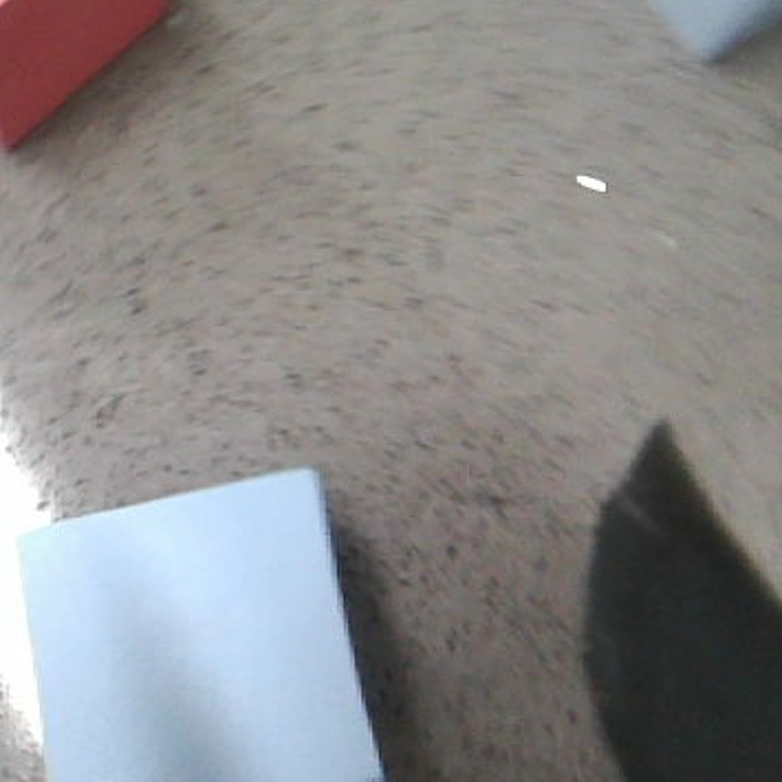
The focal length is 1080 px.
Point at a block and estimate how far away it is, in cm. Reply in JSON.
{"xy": [190, 644], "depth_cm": 19.6}
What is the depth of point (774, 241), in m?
0.285
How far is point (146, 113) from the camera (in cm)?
29.1
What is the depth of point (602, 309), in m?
0.278
